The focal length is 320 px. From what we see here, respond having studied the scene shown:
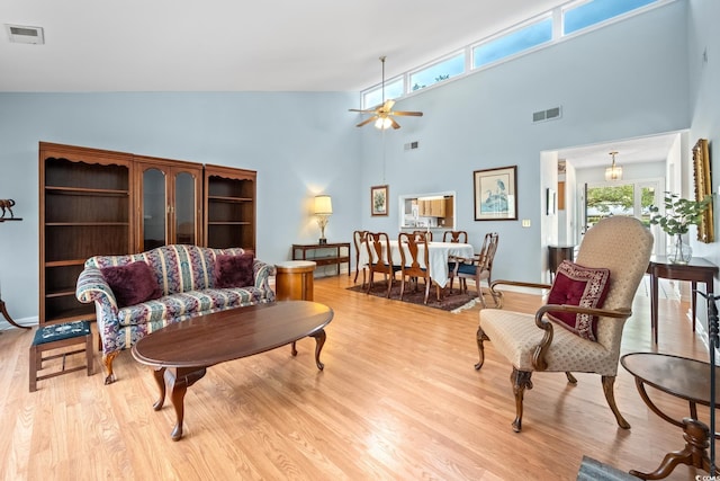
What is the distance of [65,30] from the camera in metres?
2.52

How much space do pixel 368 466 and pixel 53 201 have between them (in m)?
4.17

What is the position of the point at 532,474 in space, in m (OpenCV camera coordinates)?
(0.77, 1.05, 1.41)

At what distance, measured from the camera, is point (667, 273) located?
2.89 metres

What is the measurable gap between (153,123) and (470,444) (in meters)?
5.16

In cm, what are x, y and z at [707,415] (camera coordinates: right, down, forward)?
(201, 101, 183)

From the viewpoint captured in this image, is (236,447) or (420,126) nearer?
(236,447)

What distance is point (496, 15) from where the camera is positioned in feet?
15.0

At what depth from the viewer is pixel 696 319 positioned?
3.27 metres

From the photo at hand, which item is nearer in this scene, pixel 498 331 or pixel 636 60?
pixel 498 331

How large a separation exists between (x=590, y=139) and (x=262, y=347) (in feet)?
16.6

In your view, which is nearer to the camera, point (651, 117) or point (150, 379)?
point (150, 379)

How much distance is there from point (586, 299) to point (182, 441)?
2354 mm

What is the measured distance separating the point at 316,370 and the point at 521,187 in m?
4.38

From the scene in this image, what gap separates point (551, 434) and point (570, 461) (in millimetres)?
214

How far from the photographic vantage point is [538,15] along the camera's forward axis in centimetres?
481

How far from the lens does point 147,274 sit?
2.93m

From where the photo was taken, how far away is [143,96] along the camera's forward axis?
4.29m

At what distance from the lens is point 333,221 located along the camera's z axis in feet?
22.9

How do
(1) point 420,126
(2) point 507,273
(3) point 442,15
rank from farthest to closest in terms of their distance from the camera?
1. (1) point 420,126
2. (2) point 507,273
3. (3) point 442,15

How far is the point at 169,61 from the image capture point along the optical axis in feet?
11.7

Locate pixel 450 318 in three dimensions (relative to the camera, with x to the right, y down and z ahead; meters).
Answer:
(1.09, 0.93, 3.79)

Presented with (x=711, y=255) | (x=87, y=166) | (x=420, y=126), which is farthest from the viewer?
(x=420, y=126)
